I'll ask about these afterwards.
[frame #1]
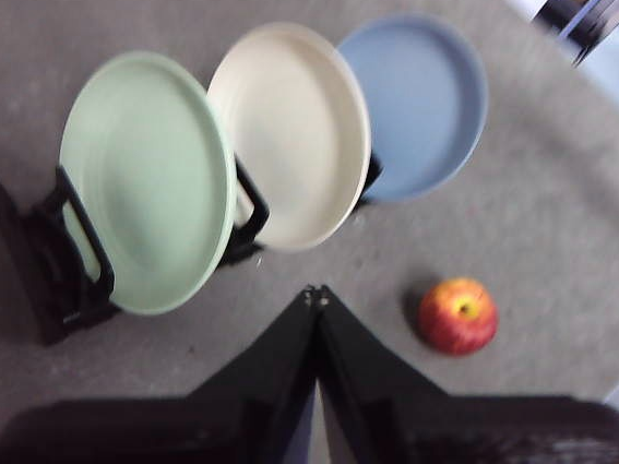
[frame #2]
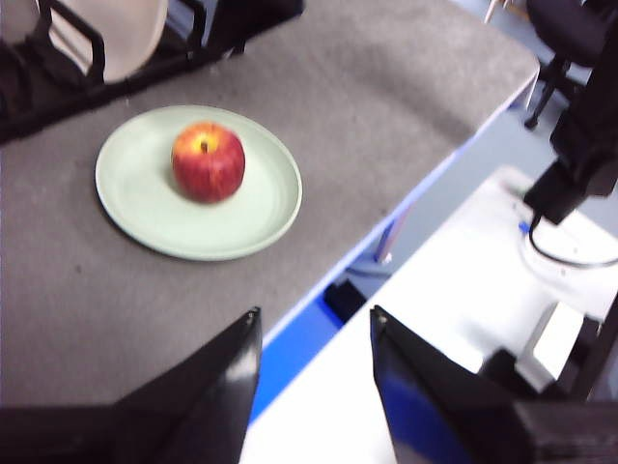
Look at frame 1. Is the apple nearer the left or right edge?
right
